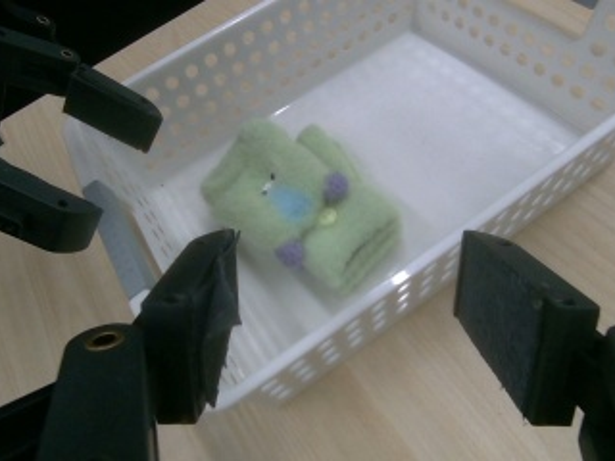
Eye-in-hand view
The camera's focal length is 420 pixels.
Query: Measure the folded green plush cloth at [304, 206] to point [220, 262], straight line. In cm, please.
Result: Approximately 14.7 centimetres.
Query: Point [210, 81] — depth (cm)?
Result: Approximately 29.0 centimetres.
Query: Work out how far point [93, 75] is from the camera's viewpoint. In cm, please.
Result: Approximately 18.2 centimetres.
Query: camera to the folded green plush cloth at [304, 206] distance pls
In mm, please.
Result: Approximately 230 millimetres.
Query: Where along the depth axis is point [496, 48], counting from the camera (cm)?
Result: Approximately 29.8 centimetres.
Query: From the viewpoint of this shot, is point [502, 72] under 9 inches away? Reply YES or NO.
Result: NO.
